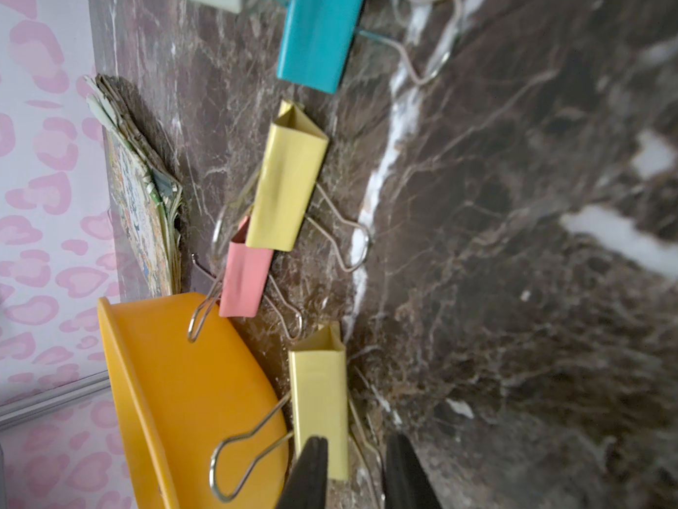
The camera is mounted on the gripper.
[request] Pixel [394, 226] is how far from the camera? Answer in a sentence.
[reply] The photo places pixel [394, 226] at a depth of 0.11 metres.
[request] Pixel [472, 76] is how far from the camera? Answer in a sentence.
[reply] The photo places pixel [472, 76] at a depth of 0.08 metres.
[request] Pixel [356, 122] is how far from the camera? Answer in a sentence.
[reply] The photo places pixel [356, 122] at a depth of 0.11 metres.
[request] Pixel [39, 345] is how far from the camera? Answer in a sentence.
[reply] The photo places pixel [39, 345] at a depth of 0.66 metres.
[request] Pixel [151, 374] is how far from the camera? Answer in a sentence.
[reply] The photo places pixel [151, 374] at a depth of 0.16 metres.
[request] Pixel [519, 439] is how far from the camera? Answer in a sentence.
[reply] The photo places pixel [519, 439] at a depth of 0.08 metres.
